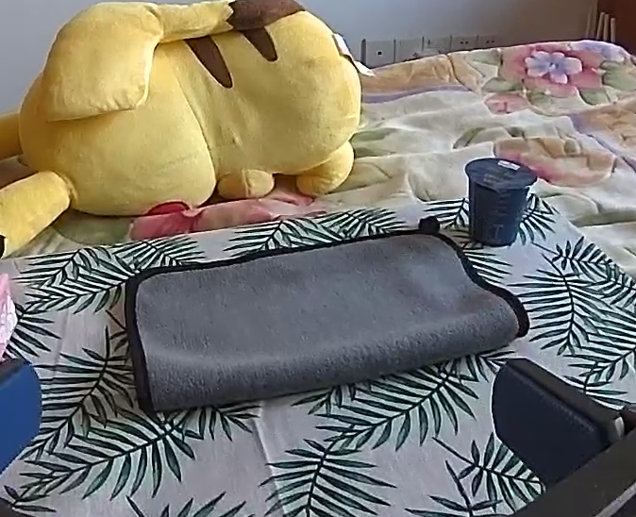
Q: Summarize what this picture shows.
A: A folded grey towel with black edging and a dark cup sit on a leaf-print cloth, with a large yellow plush toy lying on a floral blanket behind them.
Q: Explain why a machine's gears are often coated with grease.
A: Grease reduces friction and wear between the gear teeth as they turn.
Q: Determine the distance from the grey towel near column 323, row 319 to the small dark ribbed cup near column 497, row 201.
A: Estimated: 0.206 metres.
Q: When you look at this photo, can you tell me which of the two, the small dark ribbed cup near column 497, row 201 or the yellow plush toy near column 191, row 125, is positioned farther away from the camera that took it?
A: the yellow plush toy
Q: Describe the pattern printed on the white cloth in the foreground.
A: green palm-like leaves
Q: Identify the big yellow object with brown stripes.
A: a plush toy
